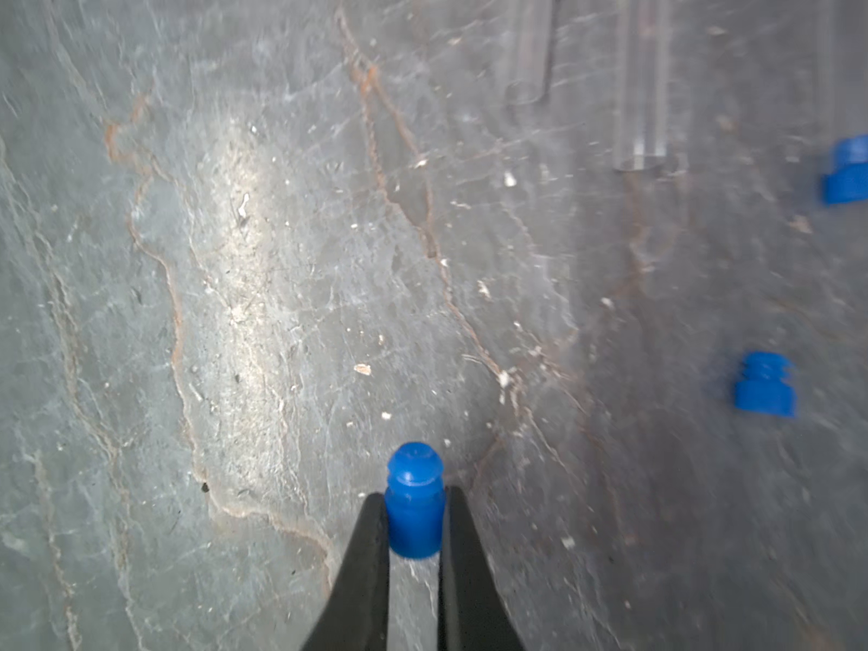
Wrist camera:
**Distance the end effector must still advance to draw level with the bare tube seen at <537, 42>?**
10.7 cm

**Does the test tube seen at <642, 100> lie left or right of the jaws?**
right

**Shift needed to aim at the bare tube seen at <537, 42>, excluding any forward motion?**
right by 5.0 cm, up by 11.3 cm

**Which way, and how far, should the hand shift sideways to be centered on the blue stopper seen at <414, 498>?**
right by 0.2 cm

